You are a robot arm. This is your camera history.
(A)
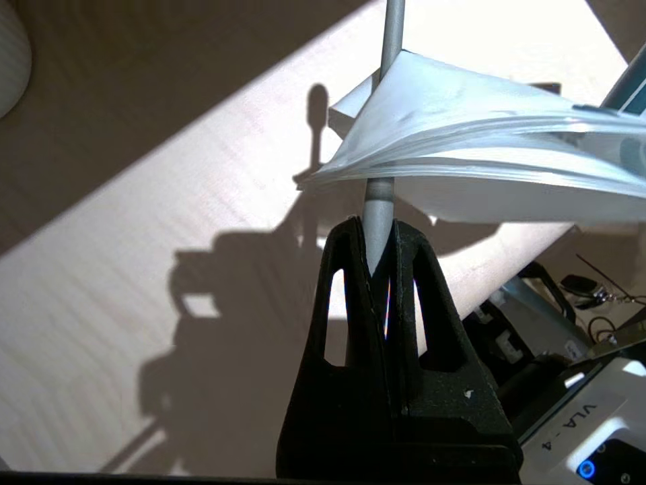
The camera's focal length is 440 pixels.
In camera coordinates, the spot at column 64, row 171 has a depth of 249 millimetres.
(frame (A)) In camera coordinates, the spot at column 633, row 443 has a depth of 351 millimetres.
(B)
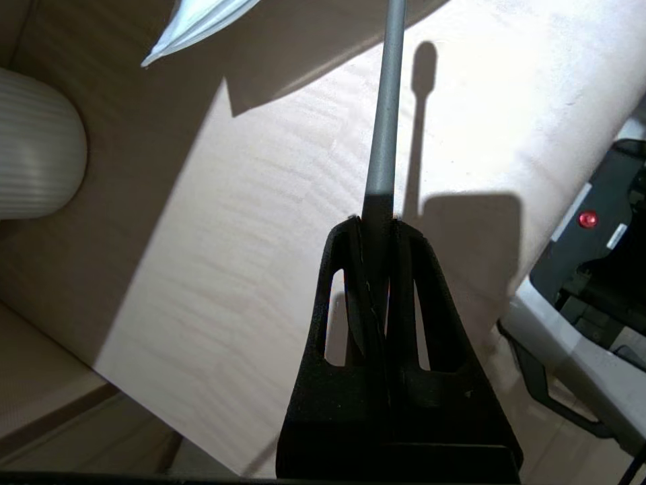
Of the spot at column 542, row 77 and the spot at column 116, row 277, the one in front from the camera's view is the spot at column 542, row 77.
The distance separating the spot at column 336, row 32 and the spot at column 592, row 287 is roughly 689 millimetres.
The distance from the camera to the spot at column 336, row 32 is 241 millimetres.
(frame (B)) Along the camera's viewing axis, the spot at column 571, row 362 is 685 millimetres out.
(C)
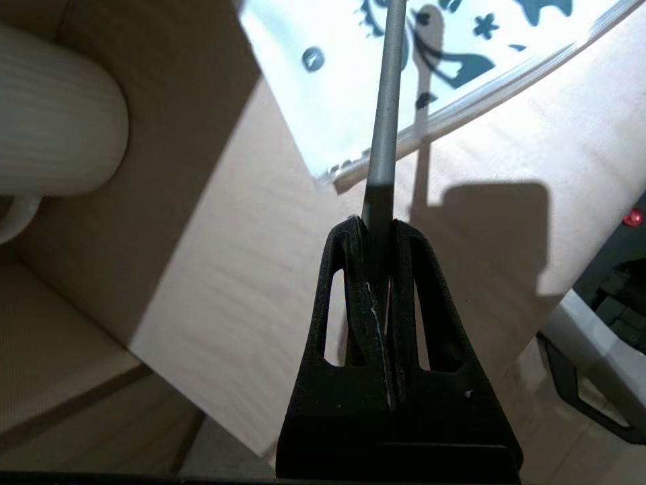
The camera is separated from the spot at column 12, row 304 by 283 millimetres.
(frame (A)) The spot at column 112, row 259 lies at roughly 251 millimetres from the camera.
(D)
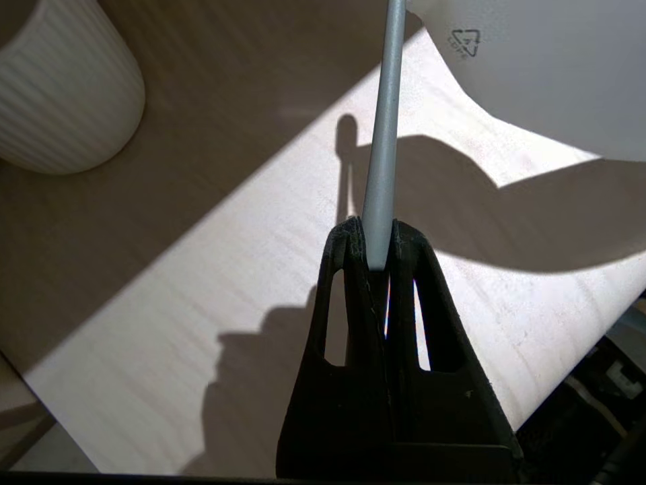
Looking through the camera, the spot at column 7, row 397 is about 209 millimetres away.
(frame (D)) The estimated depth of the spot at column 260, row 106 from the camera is 252 millimetres.
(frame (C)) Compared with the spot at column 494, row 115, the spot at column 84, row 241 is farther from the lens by 87 millimetres.
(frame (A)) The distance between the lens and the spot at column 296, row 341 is 265 millimetres.
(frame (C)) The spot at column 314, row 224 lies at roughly 248 millimetres from the camera.
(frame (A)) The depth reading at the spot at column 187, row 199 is 257 millimetres.
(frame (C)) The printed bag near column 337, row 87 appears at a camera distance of 238 millimetres.
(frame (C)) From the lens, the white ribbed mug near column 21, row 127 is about 214 millimetres away.
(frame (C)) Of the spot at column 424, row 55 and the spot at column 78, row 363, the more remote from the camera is the spot at column 78, row 363.
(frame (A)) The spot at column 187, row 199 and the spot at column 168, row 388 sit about 110 millimetres from each other.
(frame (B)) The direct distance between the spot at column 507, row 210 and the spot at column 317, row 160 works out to 106 millimetres.
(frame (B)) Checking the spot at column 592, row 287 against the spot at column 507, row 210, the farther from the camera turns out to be the spot at column 592, row 287.
